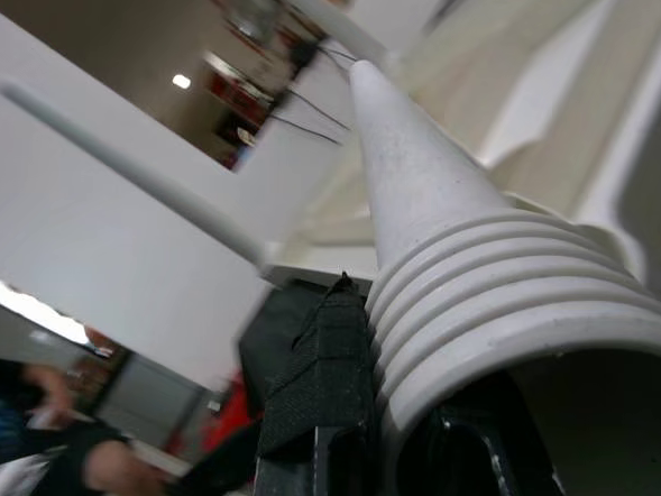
Input: Give an estimate of the distance between pixel (451, 322) and pixel (418, 251). I need it in millimetres.
Output: approx. 18 millimetres
Input: How far is pixel (451, 322) from me, looking through this camera? I need it in millimetres.
Output: approx. 60 millimetres
Input: Which is farther away in this picture, pixel (350, 29) or pixel (522, 244)?
Output: pixel (350, 29)
Input: Roughly how much farther back than pixel (370, 458) is pixel (484, 195)? I need it in millimetres.
Output: approx. 37 millimetres
Input: For this image, is pixel (357, 368) less than 100 millimetres away from the camera? Yes or no?
Output: yes
